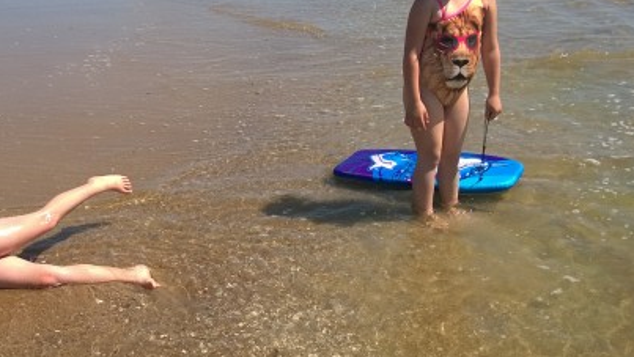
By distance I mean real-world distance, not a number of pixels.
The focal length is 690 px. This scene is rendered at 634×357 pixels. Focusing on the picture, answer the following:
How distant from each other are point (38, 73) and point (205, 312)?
463cm

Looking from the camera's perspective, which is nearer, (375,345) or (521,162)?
(375,345)

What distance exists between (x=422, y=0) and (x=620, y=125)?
2.34m

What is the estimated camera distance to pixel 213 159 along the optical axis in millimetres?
4784

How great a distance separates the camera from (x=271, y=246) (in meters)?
3.67

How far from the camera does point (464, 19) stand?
12.4ft

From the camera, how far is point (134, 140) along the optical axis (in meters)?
5.10

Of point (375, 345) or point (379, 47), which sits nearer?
point (375, 345)

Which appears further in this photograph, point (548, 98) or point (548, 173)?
point (548, 98)

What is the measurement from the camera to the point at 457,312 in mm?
3135

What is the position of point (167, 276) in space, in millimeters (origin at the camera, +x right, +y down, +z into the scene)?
(-746, 486, 3396)

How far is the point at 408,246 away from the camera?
371 cm

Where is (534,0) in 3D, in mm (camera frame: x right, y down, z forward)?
(2980, -2468, 9801)

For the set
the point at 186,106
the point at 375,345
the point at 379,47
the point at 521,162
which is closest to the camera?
the point at 375,345

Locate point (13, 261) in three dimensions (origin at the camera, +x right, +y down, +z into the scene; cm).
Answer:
(-150, 42, 330)

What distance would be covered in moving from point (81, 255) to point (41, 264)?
335 mm

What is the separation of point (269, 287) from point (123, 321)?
70 cm

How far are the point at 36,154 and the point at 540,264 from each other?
11.2 ft

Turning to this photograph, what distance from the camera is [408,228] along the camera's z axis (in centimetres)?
391

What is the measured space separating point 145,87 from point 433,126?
11.0 ft

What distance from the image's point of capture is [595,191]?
4.24 m

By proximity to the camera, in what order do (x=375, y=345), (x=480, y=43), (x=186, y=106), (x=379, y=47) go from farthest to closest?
(x=379, y=47) > (x=186, y=106) > (x=480, y=43) > (x=375, y=345)

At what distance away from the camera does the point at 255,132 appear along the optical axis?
5.27 metres
